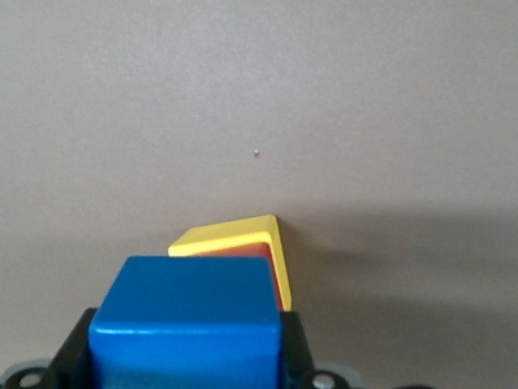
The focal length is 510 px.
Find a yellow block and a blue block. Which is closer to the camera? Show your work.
Yellow block: at (215, 241), depth ~ 23.6 cm
Blue block: at (182, 329), depth ~ 12.6 cm
Compare the depths: 12.6 < 23.6
Answer: blue block
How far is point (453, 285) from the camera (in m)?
0.266
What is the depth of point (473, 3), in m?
0.258
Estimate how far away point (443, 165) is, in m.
0.264
